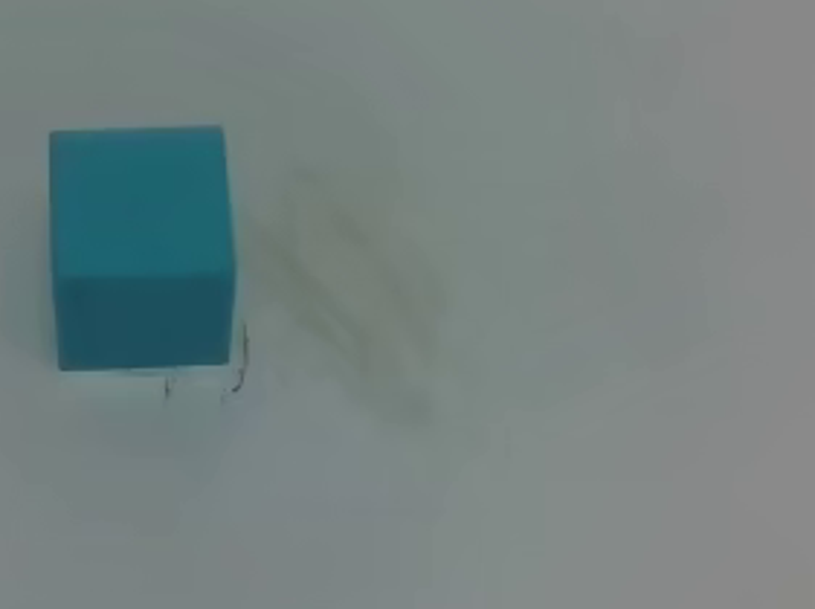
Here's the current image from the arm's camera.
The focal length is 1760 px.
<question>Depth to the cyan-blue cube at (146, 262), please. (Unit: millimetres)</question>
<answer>I'd estimate 366 mm.</answer>
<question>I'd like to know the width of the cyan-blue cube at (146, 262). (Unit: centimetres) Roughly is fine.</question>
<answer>Approximately 4 cm.</answer>
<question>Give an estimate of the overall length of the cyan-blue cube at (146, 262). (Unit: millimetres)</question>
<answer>Somewhere around 54 mm.</answer>
